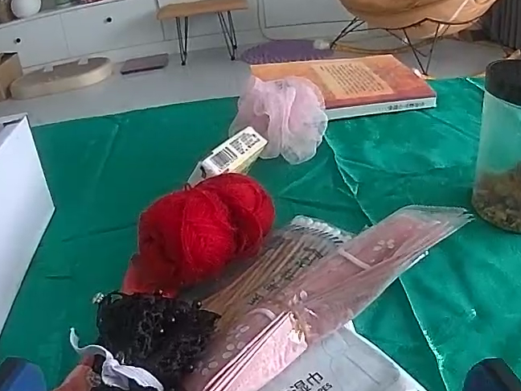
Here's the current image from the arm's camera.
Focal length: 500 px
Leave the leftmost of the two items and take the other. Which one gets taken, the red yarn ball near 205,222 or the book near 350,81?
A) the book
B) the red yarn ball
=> A)
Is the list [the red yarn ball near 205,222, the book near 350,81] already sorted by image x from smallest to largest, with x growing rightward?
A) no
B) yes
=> B)
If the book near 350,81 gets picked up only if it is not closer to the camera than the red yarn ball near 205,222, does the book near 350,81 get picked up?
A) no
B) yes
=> B)
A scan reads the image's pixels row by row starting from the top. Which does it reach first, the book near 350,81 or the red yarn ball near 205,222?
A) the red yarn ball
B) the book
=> B)
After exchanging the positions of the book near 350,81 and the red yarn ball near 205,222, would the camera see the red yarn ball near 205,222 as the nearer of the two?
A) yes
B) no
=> B)
